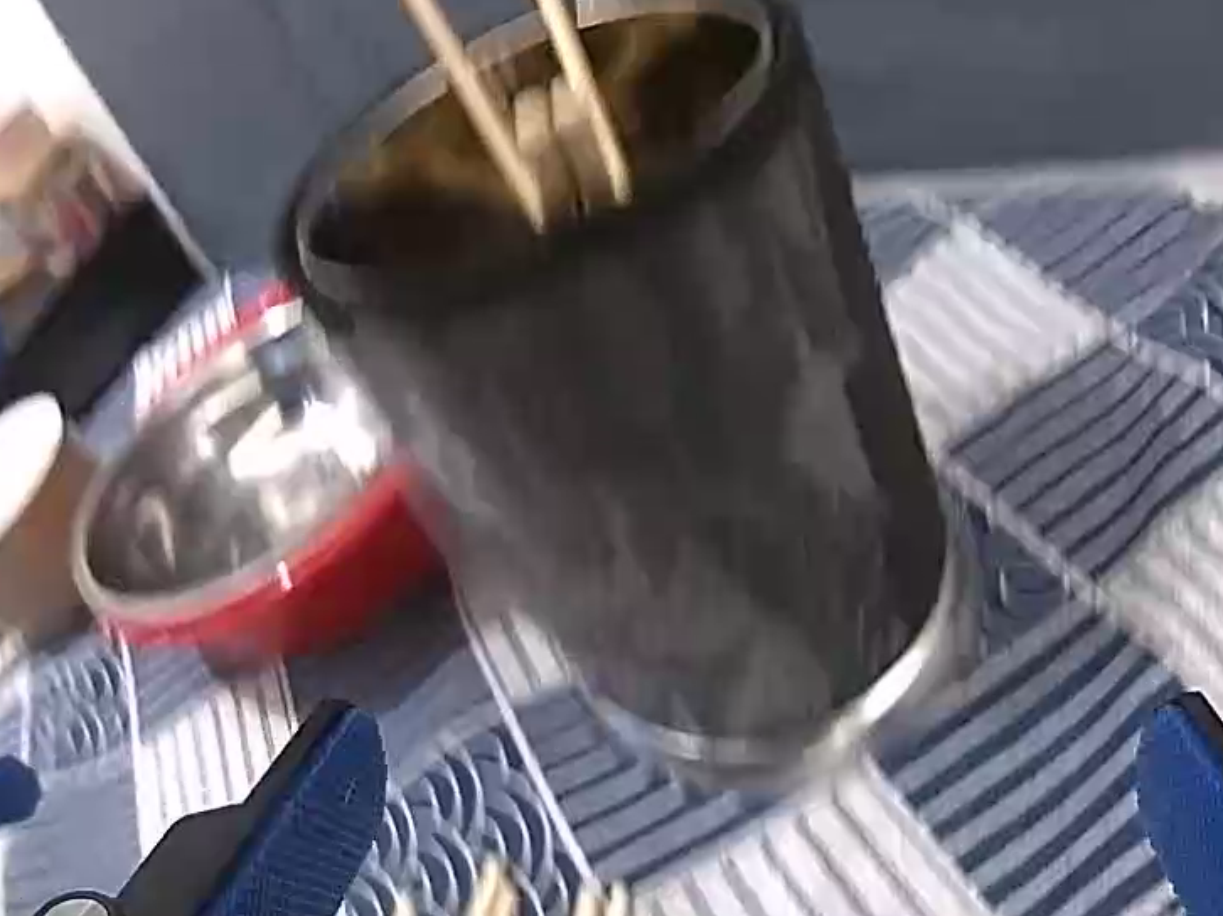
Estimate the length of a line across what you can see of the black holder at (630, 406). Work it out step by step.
Physical size ≈ 9.6 cm
Edges: (426, 510), (881, 295)
Size in pixels = sqrt((881 - 426)^2 + (510 - 295)^2) = 503 px
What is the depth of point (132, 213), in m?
0.54
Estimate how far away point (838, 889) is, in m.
0.22
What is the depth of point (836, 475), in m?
0.20
